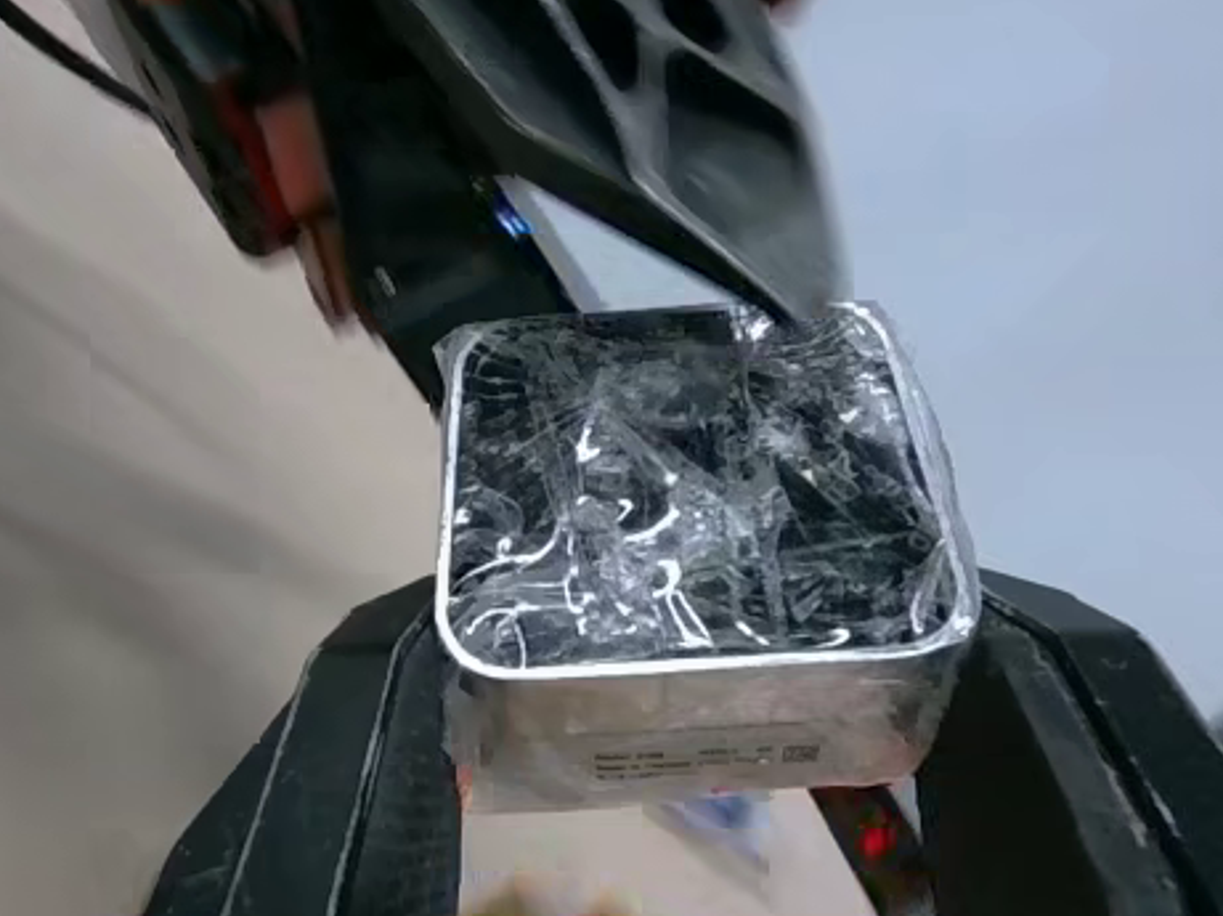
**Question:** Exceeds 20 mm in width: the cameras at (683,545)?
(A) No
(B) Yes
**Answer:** (B) Yes

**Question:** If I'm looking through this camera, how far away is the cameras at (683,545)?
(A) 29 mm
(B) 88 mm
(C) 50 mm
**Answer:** (B) 88 mm

